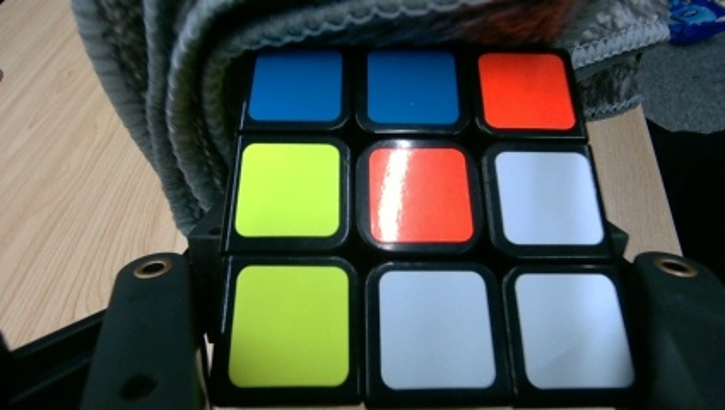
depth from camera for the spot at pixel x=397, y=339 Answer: 6.3 cm
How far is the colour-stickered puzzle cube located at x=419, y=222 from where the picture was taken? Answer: 6.9 cm
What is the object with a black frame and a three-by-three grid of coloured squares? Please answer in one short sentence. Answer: It is a puzzle cube.
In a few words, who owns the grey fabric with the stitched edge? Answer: The photo cannot show that.
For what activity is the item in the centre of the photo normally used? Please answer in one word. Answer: Solving
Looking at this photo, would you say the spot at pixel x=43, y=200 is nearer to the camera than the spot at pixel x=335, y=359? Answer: no
